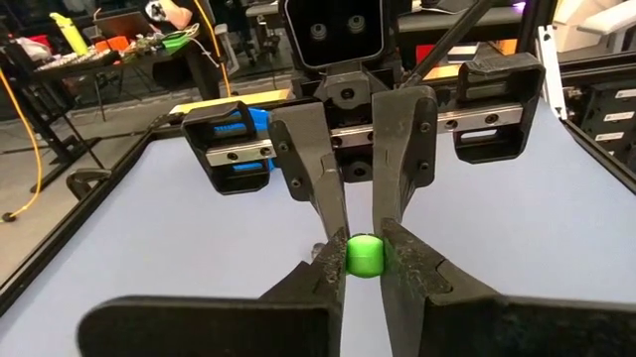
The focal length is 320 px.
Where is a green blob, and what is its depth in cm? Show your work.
Position in the image: (365, 246)
Edge pixels: (365, 235), (365, 278)
Apparent size = 278 - 235 = 43 px
Physical size: about 1.3 cm
Depth = focal length * physical size / apparent size = 320 * 1.3 / 43 = 9.7 cm
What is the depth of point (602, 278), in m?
0.286
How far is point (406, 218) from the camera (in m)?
0.382
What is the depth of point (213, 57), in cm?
215.3
